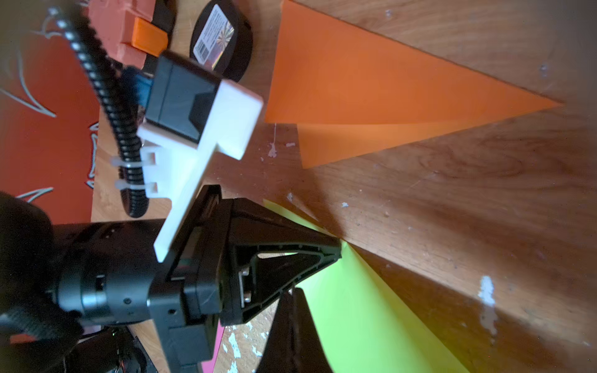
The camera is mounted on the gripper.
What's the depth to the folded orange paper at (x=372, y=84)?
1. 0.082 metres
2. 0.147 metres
2.
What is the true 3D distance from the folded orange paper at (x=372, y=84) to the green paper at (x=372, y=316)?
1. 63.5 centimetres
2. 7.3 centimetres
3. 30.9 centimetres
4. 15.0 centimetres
4.
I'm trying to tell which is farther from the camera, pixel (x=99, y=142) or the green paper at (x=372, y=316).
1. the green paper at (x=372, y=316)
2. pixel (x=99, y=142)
2.
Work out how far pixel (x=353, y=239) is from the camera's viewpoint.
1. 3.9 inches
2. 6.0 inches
2.
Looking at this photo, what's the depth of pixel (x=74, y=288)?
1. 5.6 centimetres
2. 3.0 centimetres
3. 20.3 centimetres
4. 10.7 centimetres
4.
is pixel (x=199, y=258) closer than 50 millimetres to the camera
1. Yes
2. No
2.
